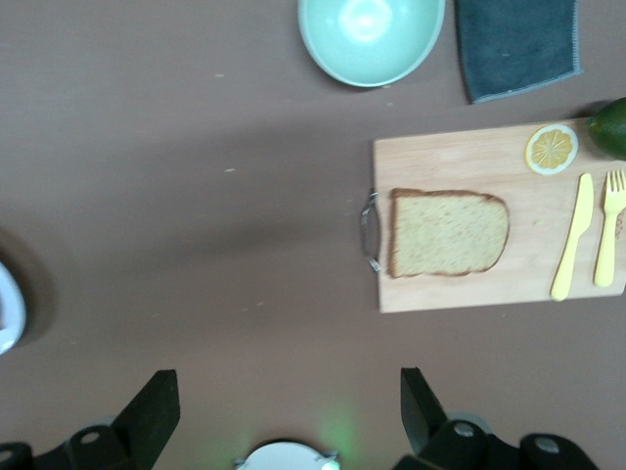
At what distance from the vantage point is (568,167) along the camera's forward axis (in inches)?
17.68

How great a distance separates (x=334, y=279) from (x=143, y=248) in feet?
0.858

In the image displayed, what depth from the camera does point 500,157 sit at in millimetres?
445

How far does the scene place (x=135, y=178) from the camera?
0.472m

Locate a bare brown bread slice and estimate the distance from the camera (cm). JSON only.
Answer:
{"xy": [448, 231], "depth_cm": 48.2}

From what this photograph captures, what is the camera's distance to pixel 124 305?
54.5 cm

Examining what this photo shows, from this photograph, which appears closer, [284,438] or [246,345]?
[246,345]

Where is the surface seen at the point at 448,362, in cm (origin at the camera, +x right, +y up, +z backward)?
(20.2, -19.1, -57.1)

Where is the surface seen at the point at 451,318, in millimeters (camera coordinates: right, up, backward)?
(195, -118, -541)

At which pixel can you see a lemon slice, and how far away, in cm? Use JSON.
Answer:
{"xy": [552, 148], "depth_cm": 43.7}

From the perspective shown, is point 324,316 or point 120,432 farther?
point 324,316

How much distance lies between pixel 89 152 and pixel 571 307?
2.214 ft

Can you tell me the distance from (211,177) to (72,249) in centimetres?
22.5

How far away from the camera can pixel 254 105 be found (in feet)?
1.432

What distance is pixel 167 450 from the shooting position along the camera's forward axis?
66.0cm

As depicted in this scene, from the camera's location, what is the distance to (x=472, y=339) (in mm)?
554

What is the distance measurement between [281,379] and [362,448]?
204 millimetres

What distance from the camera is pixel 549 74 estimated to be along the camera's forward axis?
41.6 centimetres

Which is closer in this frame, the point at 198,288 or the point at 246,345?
the point at 198,288
